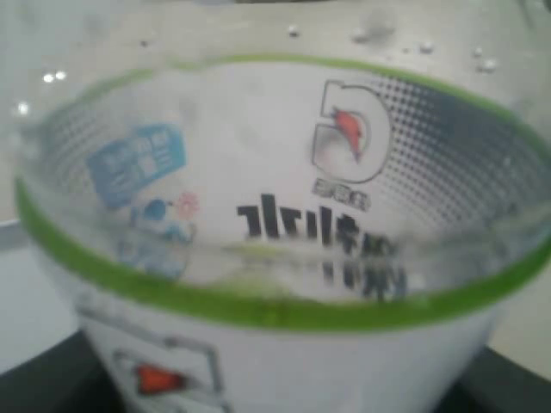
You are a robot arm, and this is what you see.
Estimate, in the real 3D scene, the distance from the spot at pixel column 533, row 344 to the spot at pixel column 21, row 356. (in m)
About 0.249 meters.

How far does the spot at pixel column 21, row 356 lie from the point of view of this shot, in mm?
About 220 millimeters.

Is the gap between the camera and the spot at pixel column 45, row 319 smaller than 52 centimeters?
Yep.

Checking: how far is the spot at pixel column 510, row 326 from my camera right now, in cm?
About 20.1 centimeters.

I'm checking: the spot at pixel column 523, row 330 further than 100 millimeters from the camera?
Yep.

